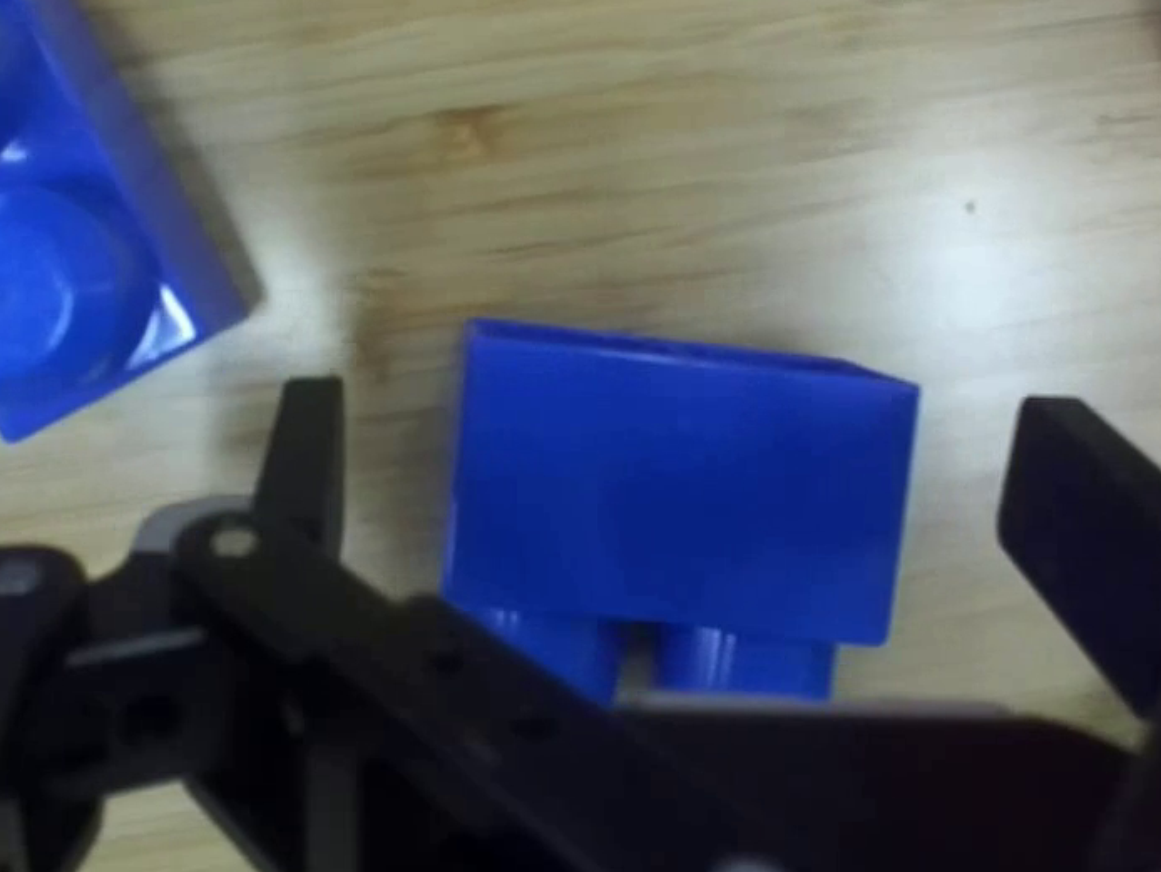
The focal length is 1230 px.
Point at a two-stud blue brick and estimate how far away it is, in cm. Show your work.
Position in the image: (683, 492)
Edges: (449, 498), (901, 549)
Size in pixels = √((901 − 449)² + (549 − 498)²) = 455 px
Physical size ≈ 6.2 cm
Depth = focal length × physical size ÷ size in pixels = 1230 × 6.2 ÷ 455 = 16.8 cm
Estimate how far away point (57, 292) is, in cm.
14.0
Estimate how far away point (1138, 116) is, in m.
0.199
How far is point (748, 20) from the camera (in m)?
0.197
